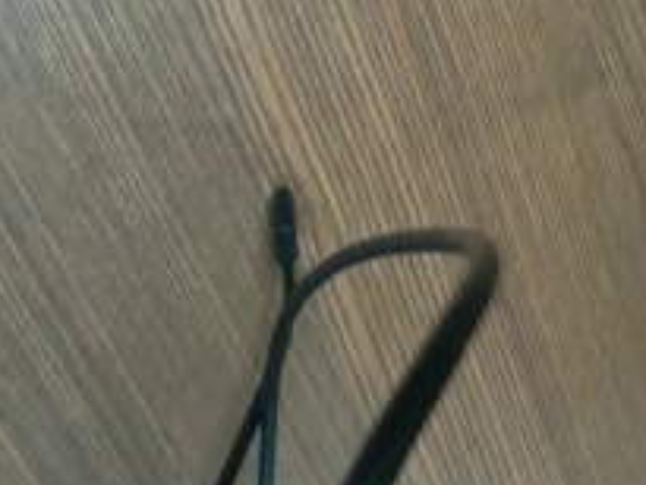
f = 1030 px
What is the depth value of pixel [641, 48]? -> Depth: 11.8 in.
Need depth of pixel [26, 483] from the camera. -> The camera is 10.7 in from pixel [26, 483].
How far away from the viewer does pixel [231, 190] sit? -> 10.8 in, roughly.
